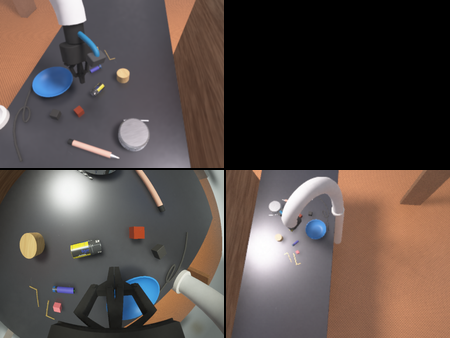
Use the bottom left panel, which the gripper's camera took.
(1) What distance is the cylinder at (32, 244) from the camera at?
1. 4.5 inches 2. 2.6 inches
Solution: 1
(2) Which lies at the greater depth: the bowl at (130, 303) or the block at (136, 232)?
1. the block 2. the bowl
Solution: 2
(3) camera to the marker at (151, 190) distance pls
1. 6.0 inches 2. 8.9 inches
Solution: 1
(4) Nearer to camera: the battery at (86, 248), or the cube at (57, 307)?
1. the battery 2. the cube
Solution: 1
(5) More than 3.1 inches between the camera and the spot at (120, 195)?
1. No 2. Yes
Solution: 2
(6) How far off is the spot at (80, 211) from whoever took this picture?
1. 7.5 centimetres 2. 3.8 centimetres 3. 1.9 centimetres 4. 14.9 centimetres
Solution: 4
